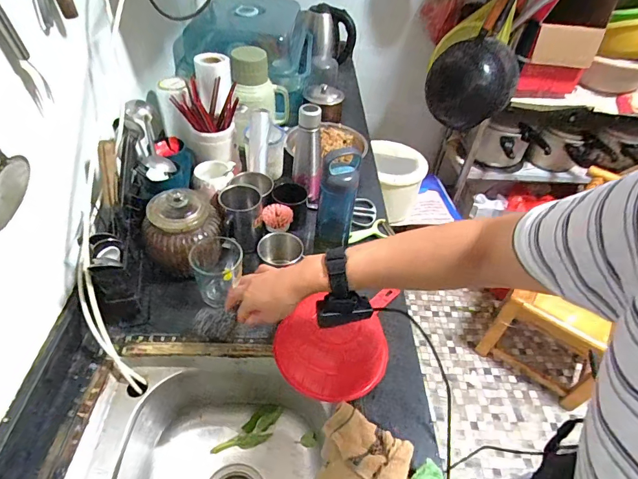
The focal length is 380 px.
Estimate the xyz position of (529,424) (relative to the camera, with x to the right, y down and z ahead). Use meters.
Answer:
(0.749, 0.660, 1.362)

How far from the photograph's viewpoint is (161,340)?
64.8cm

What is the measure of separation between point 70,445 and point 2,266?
0.868ft

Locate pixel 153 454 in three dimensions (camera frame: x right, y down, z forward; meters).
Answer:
(-0.277, 0.359, 0.640)

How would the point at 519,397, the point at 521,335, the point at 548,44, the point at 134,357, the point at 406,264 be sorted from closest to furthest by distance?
the point at 406,264 < the point at 134,357 < the point at 548,44 < the point at 519,397 < the point at 521,335

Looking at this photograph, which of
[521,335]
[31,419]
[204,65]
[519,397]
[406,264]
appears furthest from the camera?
[521,335]

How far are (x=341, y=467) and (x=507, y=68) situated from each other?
1.294 meters

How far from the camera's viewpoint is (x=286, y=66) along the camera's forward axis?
1.189 metres

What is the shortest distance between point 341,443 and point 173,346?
0.312m

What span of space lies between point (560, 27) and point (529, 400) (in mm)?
1271

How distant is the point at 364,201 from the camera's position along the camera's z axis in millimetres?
932

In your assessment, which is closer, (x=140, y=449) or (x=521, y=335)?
(x=140, y=449)

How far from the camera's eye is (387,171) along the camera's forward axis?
144.0 centimetres

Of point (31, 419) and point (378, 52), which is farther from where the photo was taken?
point (378, 52)

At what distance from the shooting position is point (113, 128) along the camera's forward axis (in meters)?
0.725

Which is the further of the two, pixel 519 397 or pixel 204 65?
pixel 519 397

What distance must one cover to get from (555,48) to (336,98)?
74.4cm

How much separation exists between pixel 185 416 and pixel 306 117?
2.026 feet

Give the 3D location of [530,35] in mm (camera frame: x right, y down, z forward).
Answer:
(663, -639, 1202)

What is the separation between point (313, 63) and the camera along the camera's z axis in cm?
123.1

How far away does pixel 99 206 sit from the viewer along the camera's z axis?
2.133ft

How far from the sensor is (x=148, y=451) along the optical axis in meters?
0.638

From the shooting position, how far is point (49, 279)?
591mm
